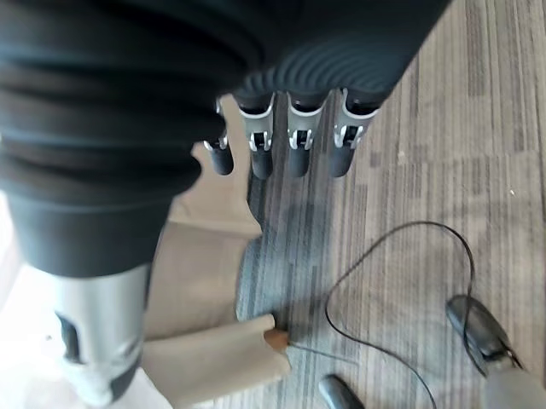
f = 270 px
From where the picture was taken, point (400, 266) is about 60.2cm away.
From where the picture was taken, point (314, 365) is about 66.2cm away.
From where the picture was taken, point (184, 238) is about 41.8cm away.
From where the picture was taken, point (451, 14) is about 63.3cm away.
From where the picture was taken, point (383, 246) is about 62.6cm away.
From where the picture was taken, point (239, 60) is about 6.1cm away.
